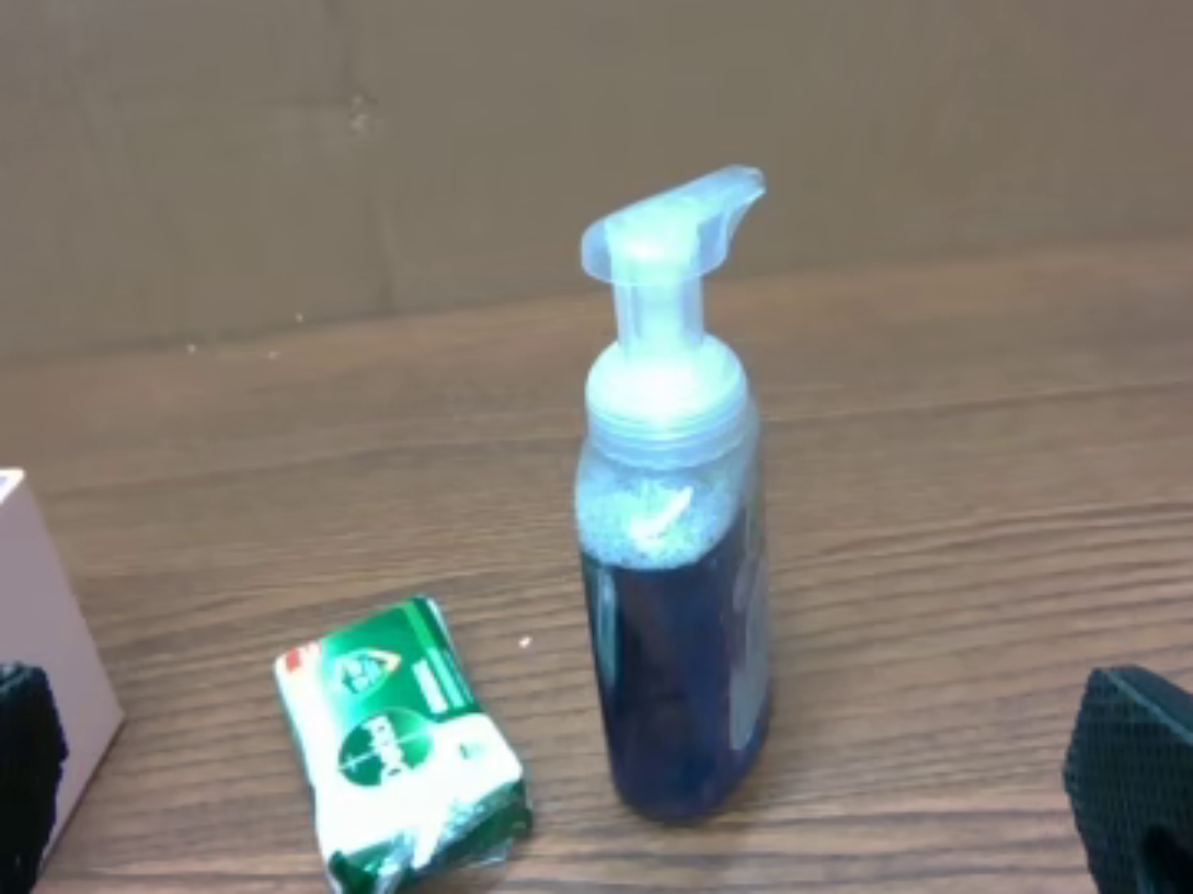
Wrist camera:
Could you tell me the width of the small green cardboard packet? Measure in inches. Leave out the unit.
2.0

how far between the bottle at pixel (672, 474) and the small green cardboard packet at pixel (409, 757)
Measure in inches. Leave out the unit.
4.5

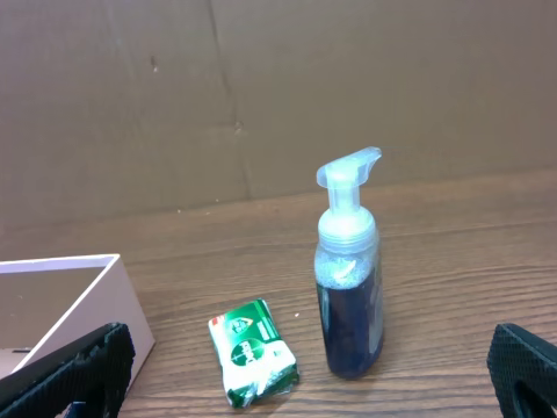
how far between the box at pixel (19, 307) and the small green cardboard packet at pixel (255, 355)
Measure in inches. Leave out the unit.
9.4

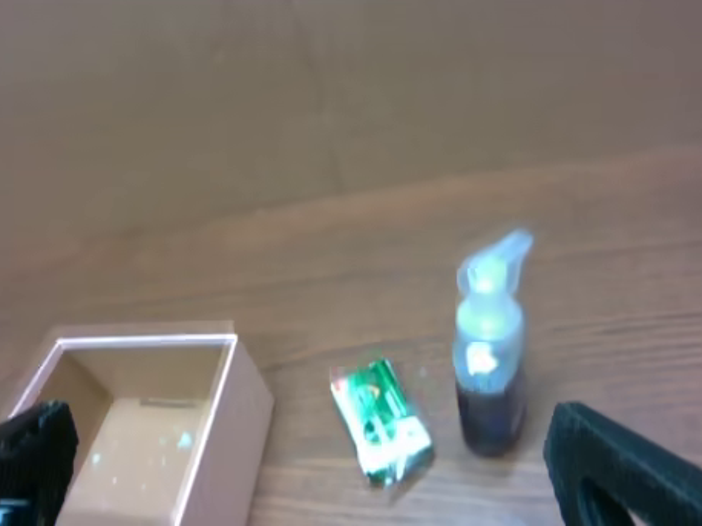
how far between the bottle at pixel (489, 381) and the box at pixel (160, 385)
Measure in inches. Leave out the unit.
12.3

